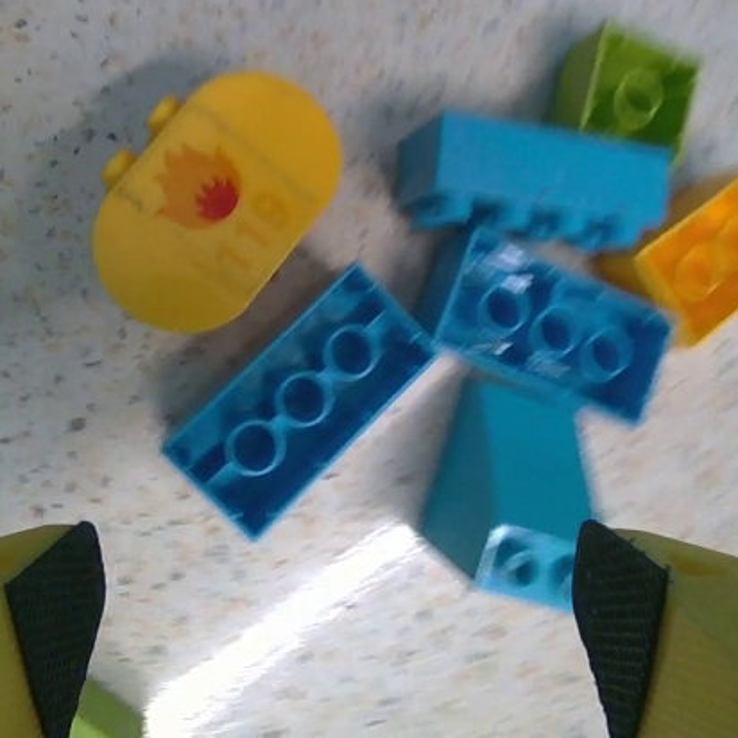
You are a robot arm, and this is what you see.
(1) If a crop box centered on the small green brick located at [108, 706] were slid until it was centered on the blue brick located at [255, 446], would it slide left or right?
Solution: right
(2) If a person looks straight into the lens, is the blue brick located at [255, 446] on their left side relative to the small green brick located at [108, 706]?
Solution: yes
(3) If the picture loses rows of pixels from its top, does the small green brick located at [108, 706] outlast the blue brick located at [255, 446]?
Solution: yes
